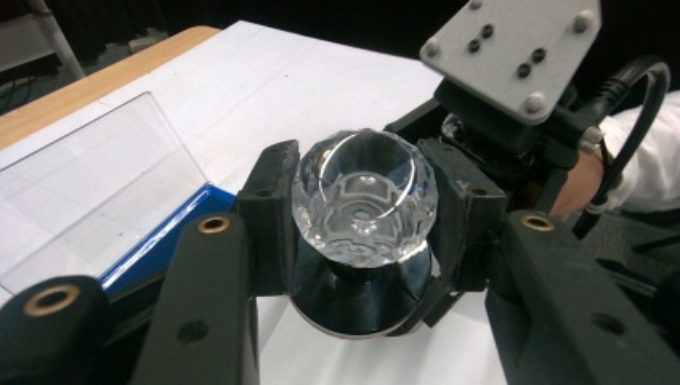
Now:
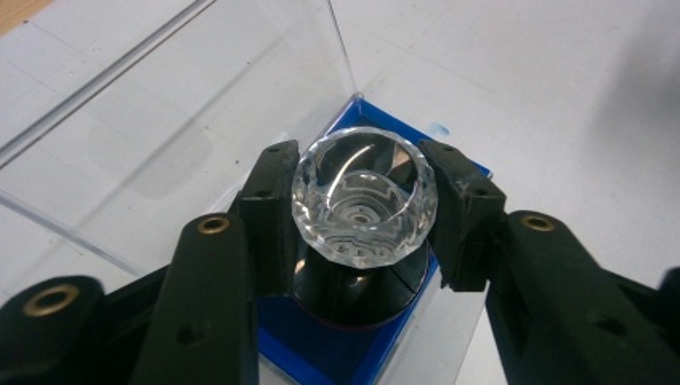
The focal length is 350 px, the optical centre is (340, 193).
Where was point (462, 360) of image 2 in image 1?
[263, 348]
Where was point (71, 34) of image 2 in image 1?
[14, 165]
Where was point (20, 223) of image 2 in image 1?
out of view
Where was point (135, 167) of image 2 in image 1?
[41, 245]
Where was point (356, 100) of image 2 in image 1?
[207, 186]
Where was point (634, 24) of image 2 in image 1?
hidden
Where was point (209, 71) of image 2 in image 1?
[112, 179]
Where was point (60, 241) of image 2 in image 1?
out of view
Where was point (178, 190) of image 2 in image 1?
[71, 256]
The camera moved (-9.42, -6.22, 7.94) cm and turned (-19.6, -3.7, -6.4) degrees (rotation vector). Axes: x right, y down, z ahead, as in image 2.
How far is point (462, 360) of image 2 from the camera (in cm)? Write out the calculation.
Match in image 1: (263, 348)
Lens distortion: small
With the camera's turn undone = (263, 348) rotated by (19.6, 3.7, 6.4) degrees = (283, 211)
Parallax in x = 283 − 462 = -179 px
Pixels from centre = 283 − 340 = -57 px
Depth = (focal length × move right − pixels from centre × move ahead) / parallax = (350 × (-9.42) − (-57) × 7.94) / (-179) = (-3297 − (-452.58)) / (-179) = -2844.42 / (-179) = 15.9 cm
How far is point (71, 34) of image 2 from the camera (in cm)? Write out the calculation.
Match in image 1: (14, 165)
Lens distortion: small
With the camera's turn undone = (14, 165) rotated by (19.6, 3.7, 6.4) degrees = (34, 3)
Parallax in x = 34 − 71 = -37 px
Pixels from centre = 34 − 340 = -306 px
Depth = (focal length × move right − pixels from centre × move ahead) / parallax = (350 × (-9.42) − (-306) × 7.94) / (-37) = (-3297 − (-2429.64)) / (-37) = -867.36 / (-37) = 23.4 cm
